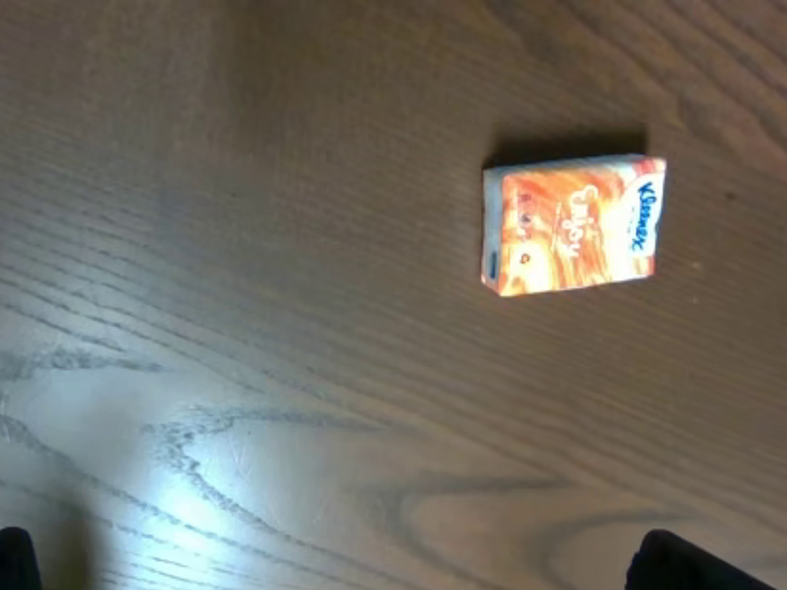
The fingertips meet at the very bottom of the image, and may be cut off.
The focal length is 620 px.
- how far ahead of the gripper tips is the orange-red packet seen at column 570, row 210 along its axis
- 18.5 cm
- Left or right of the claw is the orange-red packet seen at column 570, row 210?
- right
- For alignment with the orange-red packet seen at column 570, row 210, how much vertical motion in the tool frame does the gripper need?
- 0.9 cm up
